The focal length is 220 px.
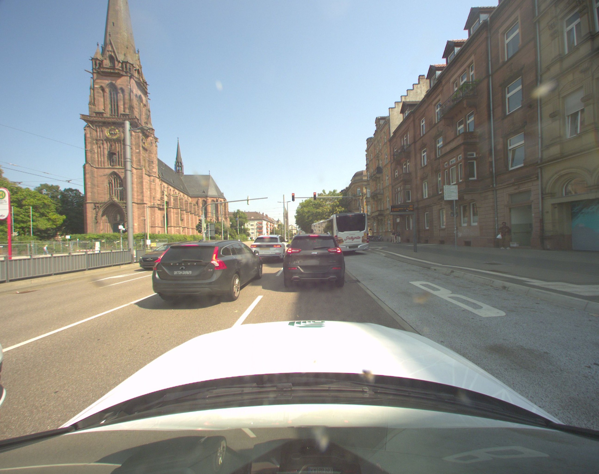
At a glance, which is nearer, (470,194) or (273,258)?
(273,258)

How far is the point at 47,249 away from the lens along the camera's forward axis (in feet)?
127

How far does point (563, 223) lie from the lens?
39.9ft

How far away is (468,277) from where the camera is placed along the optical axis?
21.8ft

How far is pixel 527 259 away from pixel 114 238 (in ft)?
202

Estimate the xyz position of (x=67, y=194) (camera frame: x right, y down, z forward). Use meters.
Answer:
(-72.30, -12.28, 68.53)

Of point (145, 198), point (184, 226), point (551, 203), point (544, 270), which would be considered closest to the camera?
point (544, 270)

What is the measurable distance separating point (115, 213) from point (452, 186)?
241ft

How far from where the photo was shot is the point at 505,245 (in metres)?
14.8

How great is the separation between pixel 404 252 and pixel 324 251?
11.0 m

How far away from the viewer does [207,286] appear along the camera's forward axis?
4.75 m

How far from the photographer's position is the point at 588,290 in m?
4.51

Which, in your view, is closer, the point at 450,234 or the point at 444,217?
the point at 450,234

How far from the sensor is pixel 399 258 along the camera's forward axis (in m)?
12.2

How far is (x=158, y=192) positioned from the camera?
68164 millimetres

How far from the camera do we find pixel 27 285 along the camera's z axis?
27.6 ft

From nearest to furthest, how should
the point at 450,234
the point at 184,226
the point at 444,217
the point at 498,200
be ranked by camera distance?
the point at 498,200 → the point at 450,234 → the point at 444,217 → the point at 184,226

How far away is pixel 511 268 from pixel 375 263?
16.7ft

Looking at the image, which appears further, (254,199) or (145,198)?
(145,198)

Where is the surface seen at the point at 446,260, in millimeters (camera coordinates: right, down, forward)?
(6960, 1178, 10957)

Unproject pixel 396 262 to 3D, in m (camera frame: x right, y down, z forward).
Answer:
(4.59, 1.31, 11.09)

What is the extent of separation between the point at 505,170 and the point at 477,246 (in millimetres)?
5596

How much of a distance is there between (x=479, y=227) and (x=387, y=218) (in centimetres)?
2034
